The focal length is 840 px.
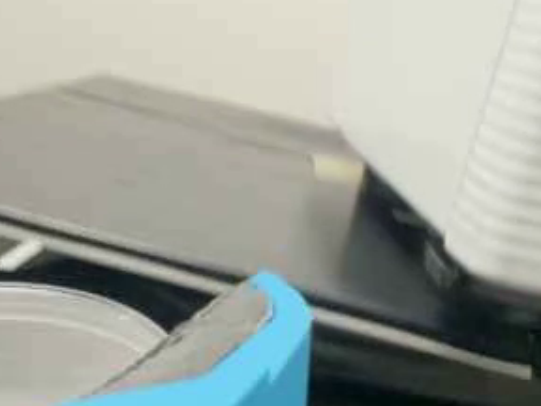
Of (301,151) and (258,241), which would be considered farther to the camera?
(301,151)

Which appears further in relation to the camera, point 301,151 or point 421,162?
point 301,151

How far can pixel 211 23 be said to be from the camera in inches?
42.09

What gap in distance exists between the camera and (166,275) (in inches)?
16.00

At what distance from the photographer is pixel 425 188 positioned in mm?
412

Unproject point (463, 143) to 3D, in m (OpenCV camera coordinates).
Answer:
(0.082, -0.025, 0.369)

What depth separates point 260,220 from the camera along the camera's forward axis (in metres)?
0.505

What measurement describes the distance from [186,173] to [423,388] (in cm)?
29.9

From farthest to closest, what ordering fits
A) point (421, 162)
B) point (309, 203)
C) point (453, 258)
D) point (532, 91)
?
point (309, 203) → point (421, 162) → point (453, 258) → point (532, 91)

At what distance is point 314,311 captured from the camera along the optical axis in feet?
1.317

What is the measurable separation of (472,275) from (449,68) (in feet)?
0.368

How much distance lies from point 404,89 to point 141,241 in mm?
178

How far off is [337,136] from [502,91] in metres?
0.553

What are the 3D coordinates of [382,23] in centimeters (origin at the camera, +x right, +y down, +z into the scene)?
(7.5, -12.1, 57.9)

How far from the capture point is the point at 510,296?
0.341m

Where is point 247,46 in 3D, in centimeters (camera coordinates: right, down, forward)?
(-3.0, -19.8, 106.9)

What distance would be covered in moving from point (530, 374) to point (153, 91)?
2.052 ft

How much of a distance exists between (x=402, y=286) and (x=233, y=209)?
124 millimetres

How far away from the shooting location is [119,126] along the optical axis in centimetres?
69.8

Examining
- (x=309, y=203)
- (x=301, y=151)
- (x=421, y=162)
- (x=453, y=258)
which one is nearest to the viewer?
(x=453, y=258)

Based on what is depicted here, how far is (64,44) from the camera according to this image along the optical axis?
1100mm

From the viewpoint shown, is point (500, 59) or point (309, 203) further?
point (309, 203)

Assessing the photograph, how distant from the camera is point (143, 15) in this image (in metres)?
1.078
